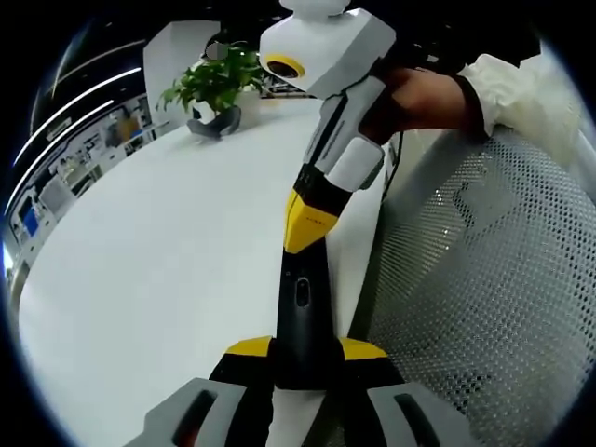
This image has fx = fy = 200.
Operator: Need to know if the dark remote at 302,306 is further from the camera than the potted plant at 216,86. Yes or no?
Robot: no
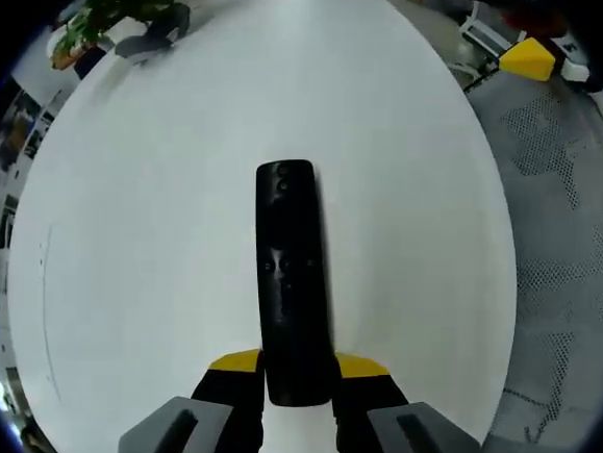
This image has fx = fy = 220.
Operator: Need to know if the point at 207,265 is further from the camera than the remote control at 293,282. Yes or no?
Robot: yes
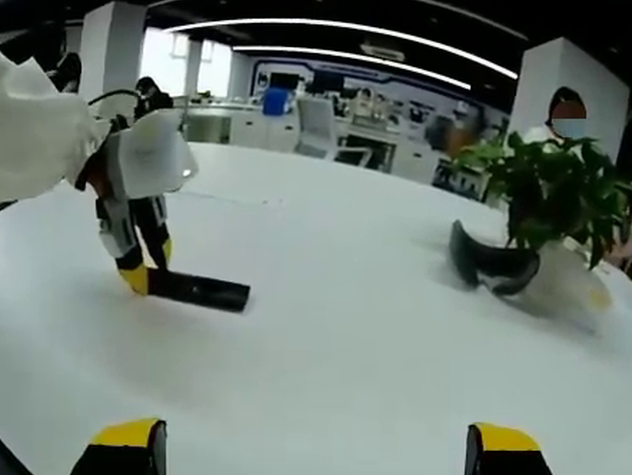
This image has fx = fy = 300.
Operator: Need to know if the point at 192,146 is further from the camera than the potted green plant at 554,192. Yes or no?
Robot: yes
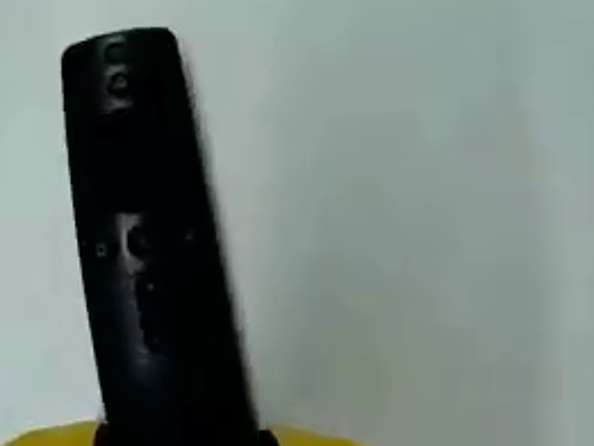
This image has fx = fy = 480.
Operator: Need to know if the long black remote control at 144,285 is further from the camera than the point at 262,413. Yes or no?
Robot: no
